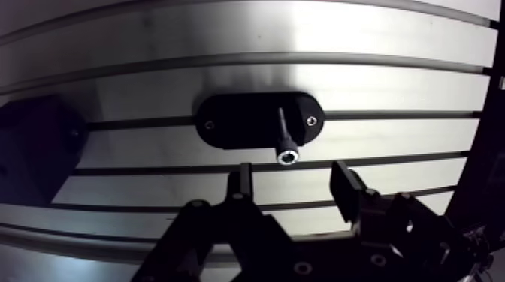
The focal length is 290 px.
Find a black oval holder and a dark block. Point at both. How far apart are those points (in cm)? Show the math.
Black oval holder: at (259, 120), depth ≈ 22.3 cm
Dark block: at (34, 150), depth ≈ 18.5 cm
Difference in the image plane ≈ 17.8 cm
Depth difference = 22.3 - 18.5 = 3.8 cm
Distance = √(difference in the image plane² + depth difference²) = √(17.8² + 3.8²) = 18.2 cm
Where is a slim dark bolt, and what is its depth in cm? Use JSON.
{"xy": [285, 142], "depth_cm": 19.4}
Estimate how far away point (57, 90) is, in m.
0.220
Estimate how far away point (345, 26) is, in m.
0.199
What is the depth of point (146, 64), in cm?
22.0
